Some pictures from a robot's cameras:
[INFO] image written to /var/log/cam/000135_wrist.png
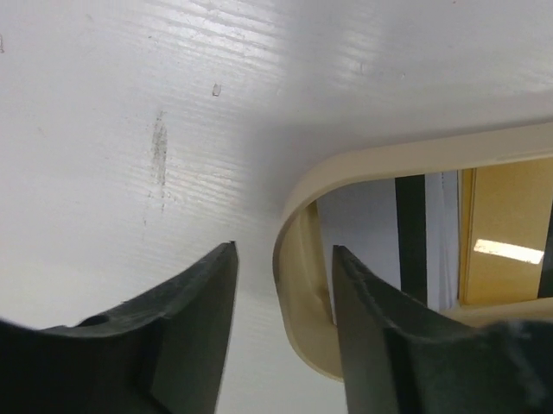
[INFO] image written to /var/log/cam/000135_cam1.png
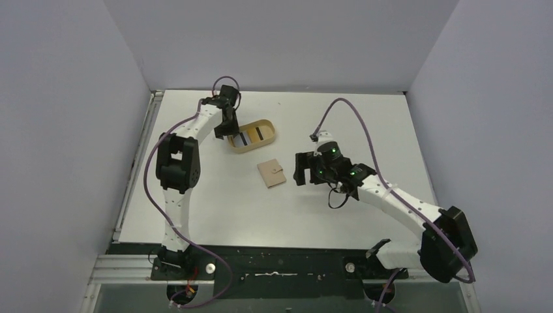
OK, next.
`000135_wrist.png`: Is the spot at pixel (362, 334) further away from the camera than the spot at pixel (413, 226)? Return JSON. {"answer": false}
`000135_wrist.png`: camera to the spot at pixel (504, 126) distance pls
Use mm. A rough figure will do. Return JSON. {"answer_mm": 158}
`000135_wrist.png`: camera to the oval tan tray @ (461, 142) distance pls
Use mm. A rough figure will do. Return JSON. {"answer_mm": 155}
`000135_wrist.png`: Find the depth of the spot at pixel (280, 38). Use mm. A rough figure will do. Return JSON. {"answer_mm": 153}
